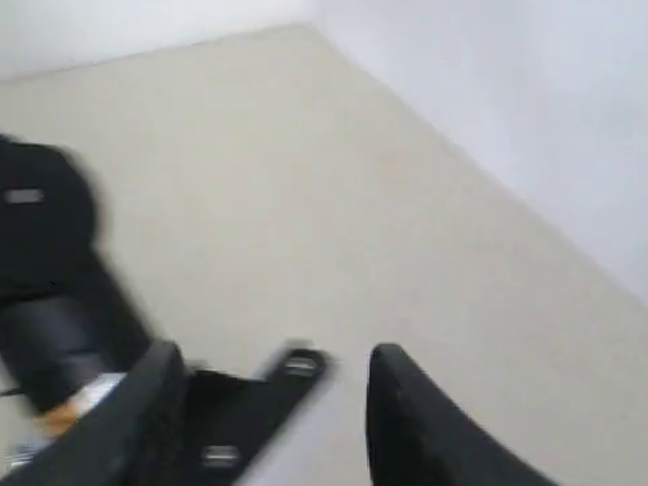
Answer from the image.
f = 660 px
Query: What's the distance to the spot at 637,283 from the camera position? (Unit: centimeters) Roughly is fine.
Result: 61
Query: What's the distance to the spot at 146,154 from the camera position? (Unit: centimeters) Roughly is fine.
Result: 72
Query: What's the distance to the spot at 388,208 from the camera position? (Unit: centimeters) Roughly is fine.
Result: 66
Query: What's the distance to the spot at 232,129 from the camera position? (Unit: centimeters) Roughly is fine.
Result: 76
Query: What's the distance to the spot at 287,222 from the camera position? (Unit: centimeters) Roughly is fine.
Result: 64
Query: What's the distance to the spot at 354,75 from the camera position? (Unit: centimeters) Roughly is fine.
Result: 87
